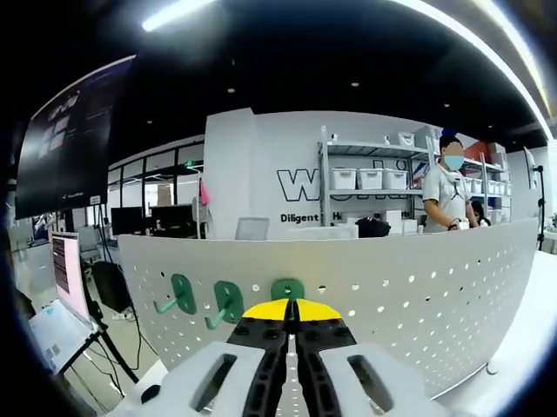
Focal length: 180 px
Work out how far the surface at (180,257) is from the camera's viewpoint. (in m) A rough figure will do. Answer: 0.14 meters.
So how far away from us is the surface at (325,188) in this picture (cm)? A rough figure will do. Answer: 196 centimeters.
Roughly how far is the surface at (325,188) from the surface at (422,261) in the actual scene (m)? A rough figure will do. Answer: 1.88 meters.
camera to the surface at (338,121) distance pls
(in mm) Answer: 2521 millimeters.
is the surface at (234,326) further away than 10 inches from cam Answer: No.
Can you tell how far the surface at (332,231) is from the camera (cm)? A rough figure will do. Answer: 121 centimeters.
